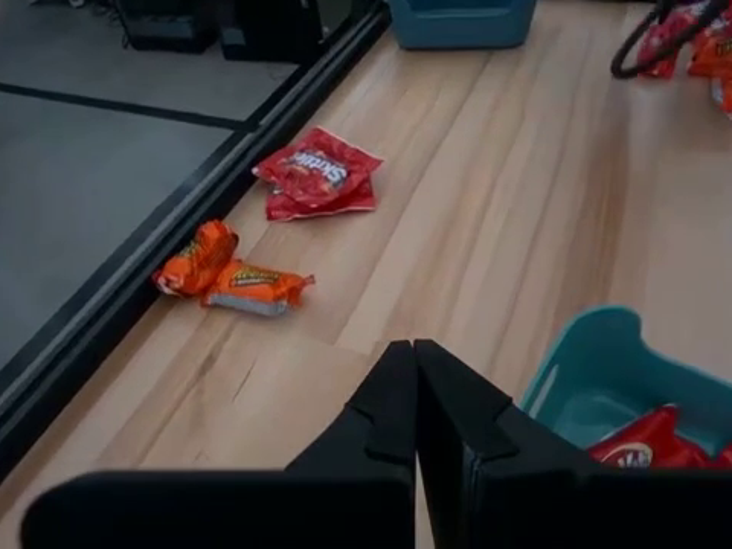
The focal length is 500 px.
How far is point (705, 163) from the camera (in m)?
0.358
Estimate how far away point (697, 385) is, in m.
0.214
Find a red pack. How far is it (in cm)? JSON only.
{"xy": [317, 170], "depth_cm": 37.5}
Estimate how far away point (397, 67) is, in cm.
50.7
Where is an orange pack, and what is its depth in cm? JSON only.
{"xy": [256, 290], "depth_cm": 30.3}
